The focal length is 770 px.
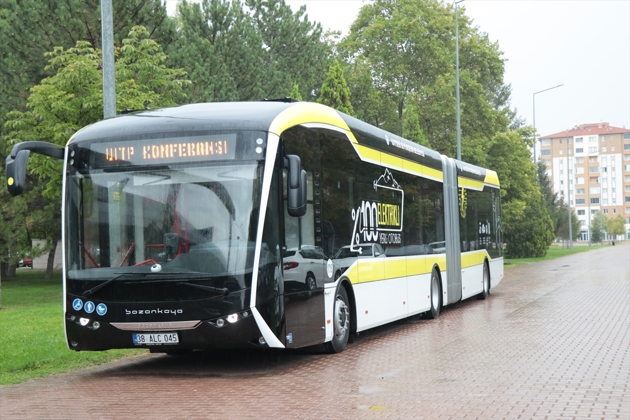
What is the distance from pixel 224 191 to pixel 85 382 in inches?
108

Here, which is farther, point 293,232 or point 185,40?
point 185,40

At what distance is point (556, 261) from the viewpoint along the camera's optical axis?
4806 centimetres

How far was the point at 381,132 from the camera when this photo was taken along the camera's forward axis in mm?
13453

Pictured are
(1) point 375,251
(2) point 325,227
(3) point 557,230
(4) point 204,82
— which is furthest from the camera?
(3) point 557,230

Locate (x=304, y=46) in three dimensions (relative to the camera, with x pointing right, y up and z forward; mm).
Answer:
(-636, 9663, 45750)

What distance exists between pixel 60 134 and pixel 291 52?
3014 cm

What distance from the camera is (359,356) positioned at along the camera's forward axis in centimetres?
1050

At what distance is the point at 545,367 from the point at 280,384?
127 inches

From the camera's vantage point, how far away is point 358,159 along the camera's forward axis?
11.8 metres

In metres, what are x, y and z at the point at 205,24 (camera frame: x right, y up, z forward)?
(-4.98, 8.38, 35.06)

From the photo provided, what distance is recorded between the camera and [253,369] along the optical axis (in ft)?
31.5

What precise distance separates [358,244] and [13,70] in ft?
56.5

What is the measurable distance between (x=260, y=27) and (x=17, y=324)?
34.4m

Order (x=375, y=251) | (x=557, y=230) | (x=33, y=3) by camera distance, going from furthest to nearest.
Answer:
(x=557, y=230) > (x=33, y=3) > (x=375, y=251)

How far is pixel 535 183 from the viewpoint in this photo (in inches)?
1790

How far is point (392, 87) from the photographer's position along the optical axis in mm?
43875

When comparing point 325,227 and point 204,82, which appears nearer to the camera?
point 325,227

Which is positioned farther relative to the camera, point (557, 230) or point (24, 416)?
point (557, 230)

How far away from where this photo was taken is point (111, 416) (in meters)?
6.89

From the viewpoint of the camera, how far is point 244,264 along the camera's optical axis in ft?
28.1

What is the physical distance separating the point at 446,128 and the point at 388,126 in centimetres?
389

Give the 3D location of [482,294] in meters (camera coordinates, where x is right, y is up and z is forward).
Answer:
(4.41, -2.23, 20.41)
